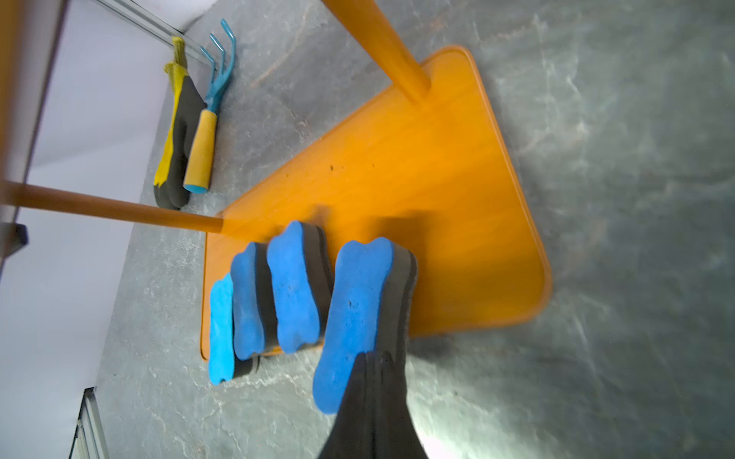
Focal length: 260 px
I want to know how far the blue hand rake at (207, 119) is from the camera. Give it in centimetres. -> Depth: 33.5cm.
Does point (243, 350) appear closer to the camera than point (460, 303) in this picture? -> no
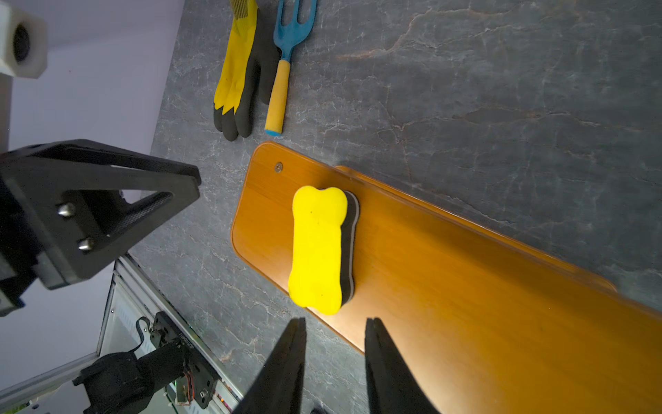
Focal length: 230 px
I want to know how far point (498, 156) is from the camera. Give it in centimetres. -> Depth: 23.8cm.
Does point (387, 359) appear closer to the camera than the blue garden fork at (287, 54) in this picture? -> yes
